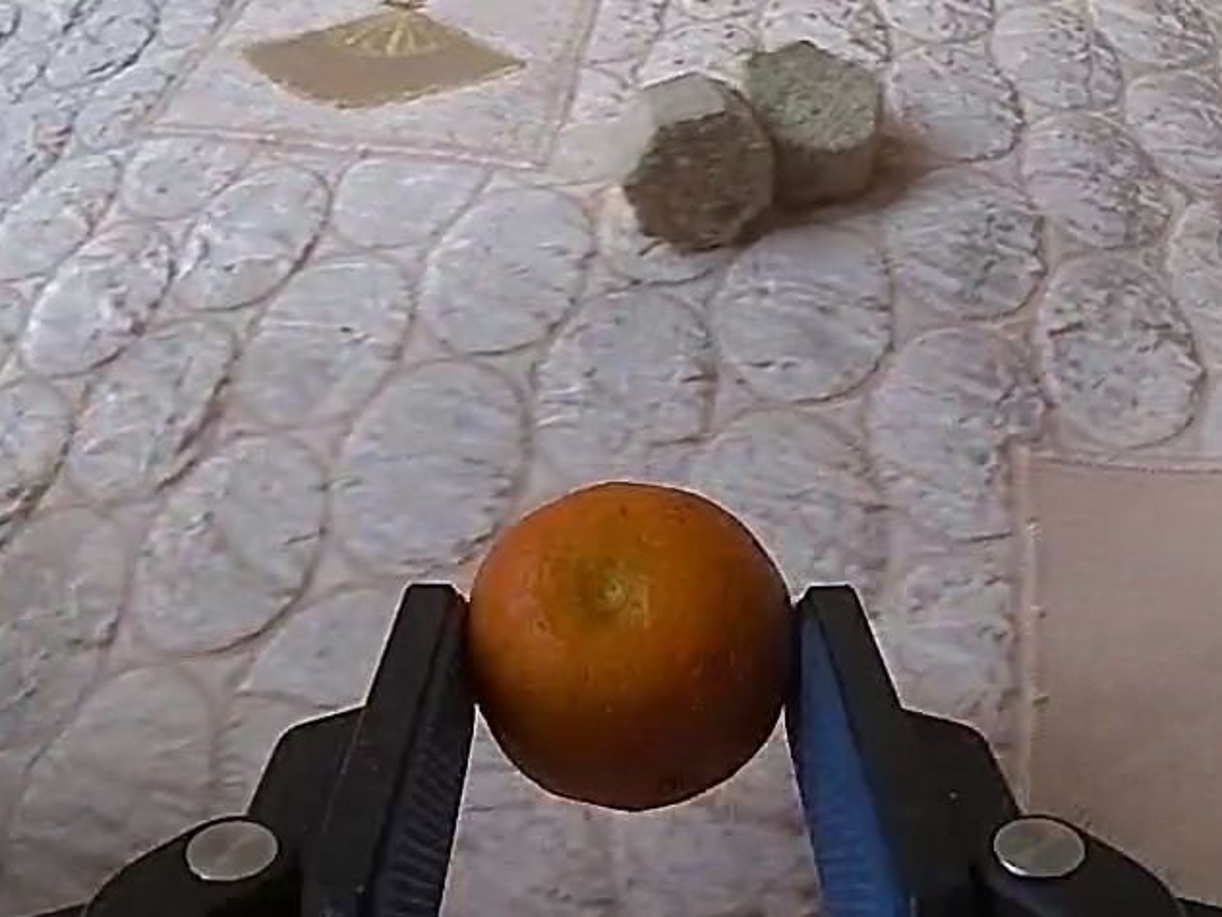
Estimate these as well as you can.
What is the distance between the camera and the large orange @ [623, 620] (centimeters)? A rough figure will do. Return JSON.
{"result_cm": 11}

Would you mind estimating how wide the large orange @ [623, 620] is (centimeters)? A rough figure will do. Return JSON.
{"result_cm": 3}

